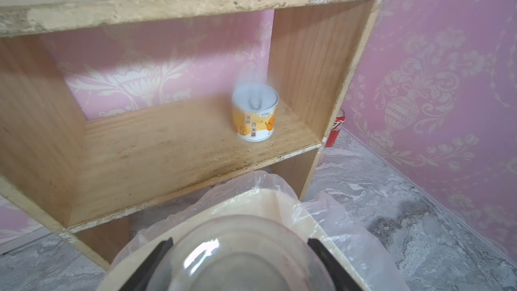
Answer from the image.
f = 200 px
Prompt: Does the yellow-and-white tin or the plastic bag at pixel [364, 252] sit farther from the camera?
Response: The yellow-and-white tin

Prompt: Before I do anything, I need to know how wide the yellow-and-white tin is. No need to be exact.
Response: 7 cm

